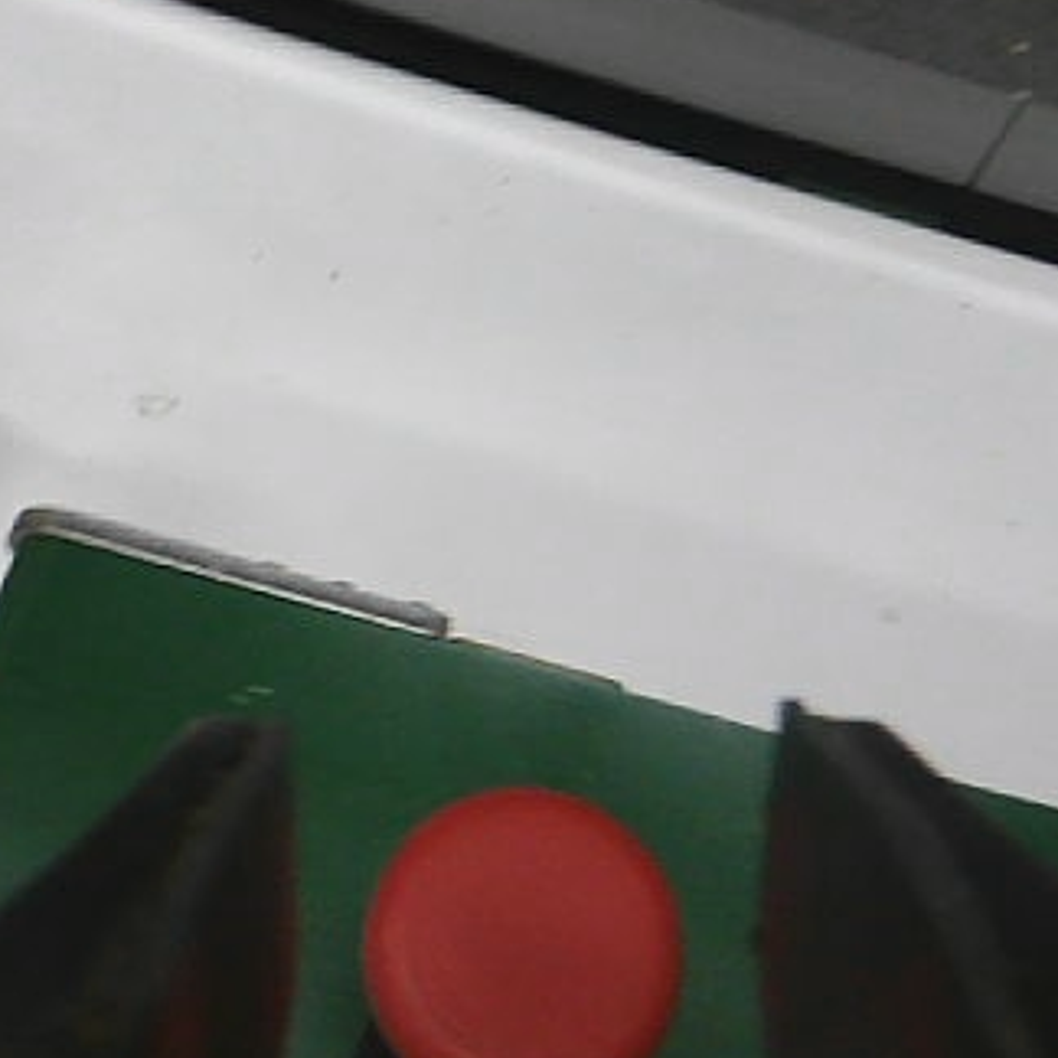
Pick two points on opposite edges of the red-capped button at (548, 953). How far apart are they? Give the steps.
Actual size: about 4.5 cm
Edges: (364, 953), (680, 953)
Size in the image = 680 - 364 = 316 px
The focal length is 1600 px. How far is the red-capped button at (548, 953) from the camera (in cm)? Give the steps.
Depth = focal length * actual size / size in the image = 1600 * 4.5 / 316 = 22.8 cm
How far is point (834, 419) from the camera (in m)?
0.401
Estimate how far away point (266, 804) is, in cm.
10.9
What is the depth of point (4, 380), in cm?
37.3
